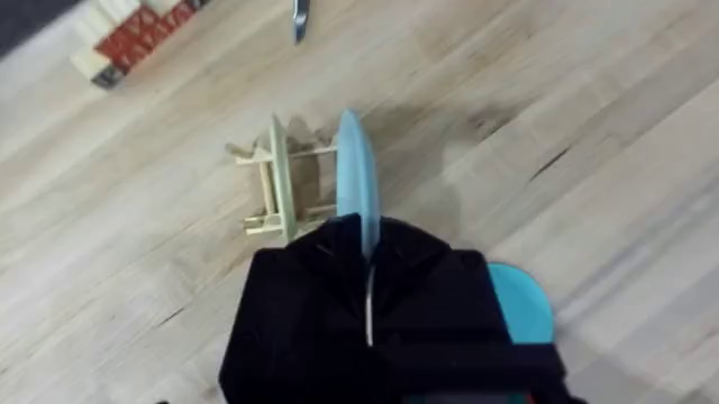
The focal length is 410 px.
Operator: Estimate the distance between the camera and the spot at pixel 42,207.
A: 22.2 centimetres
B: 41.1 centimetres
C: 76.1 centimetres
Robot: B
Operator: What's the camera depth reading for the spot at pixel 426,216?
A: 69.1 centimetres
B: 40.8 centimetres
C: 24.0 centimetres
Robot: B
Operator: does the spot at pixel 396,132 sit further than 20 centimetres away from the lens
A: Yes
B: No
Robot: A
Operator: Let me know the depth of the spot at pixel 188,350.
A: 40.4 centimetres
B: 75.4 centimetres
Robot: A
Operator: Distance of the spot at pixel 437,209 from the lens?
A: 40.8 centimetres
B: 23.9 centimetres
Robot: A
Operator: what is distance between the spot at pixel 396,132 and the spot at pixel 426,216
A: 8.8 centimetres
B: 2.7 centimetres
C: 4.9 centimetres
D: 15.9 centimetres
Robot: A
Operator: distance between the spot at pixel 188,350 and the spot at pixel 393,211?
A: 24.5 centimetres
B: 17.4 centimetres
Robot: A
